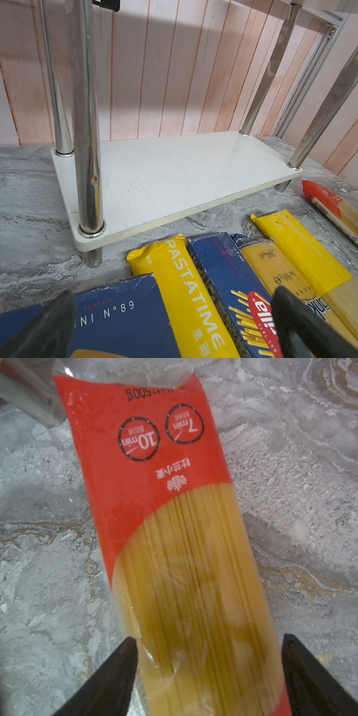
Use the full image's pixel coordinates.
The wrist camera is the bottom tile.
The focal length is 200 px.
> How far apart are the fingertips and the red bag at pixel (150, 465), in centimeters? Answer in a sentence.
The straight-line distance between the gripper tips and the red bag at pixel (150, 465) is 9.0 cm.
